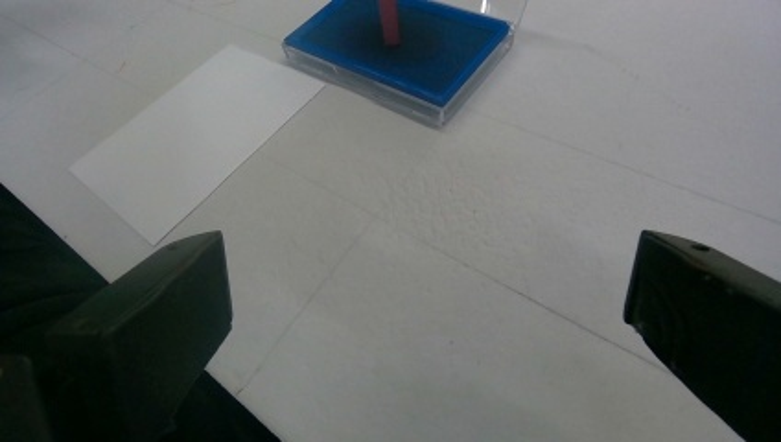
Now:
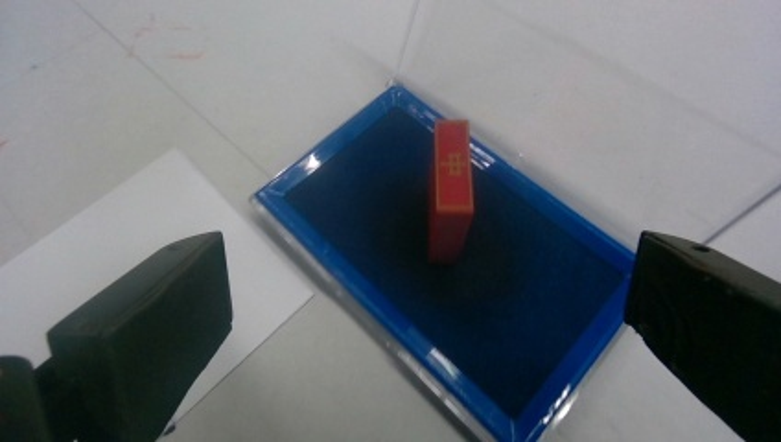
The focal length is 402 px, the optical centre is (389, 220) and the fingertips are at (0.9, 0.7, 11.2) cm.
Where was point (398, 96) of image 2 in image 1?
out of view
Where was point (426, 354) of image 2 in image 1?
[389, 81]
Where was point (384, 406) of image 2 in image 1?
[367, 118]
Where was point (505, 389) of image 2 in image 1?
[433, 85]
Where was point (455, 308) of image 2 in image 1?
[403, 62]
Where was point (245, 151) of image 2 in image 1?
[274, 37]
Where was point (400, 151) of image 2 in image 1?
[361, 8]
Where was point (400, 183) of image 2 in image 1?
[363, 20]
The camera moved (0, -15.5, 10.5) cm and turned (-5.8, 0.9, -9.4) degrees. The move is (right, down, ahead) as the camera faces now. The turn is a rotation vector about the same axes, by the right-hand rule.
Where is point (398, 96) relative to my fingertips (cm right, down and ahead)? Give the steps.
Same point in image 1: out of view, so can't triangulate
Estimated depth ≈ 18.1 cm
Right of the camera = (x - centre x) * depth / focal length = (398 - 389) * 18.1 / 402 = 0.4 cm
Down from the camera = (y - centre y) * depth / focal length = (96 - 220) * 18.1 / 402 = -5.6 cm
Offset = (right, down, depth) - fingertips = (0.4, -5.6, 18.1) - (0.9, 0.7, 11.2) = (-0.5, -6.3, 6.9) cm
Between the fingers? no
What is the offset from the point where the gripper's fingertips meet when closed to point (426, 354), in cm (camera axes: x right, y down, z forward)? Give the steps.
Same point in image 1: (389, 81)
Lens distortion: small
Corrected for the turn = (389, 81) rotated by (5.8, -0.9, 9.4) degrees = (410, 35)
Disparity in y = 35 - 354 = -319 px
Pixels from centre = 35 - 220 = -185 px
Depth = (focal length * move down - pixels from centre * move ahead) / disparity = (402 * (-15.5) - (-185) * 10.5) / (-319) = (-6231 - (-1942.5)) / (-319) = -4288.5 / (-319) = 13.4 cm
Right of the camera = (x - centre x) * depth / focal length = (426 - 389) * 13.4 / 402 = 1.2 cm
Down from the camera = (y - centre y) * depth / focal length = (354 - 220) * 13.4 / 402 = 4.5 cm
Offset = (right, down, depth) - fingertips = (1.2, 4.5, 13.4) - (0.9, 0.7, 11.2) = (0.3, 3.8, 2.2) cm
Between the fingers? no
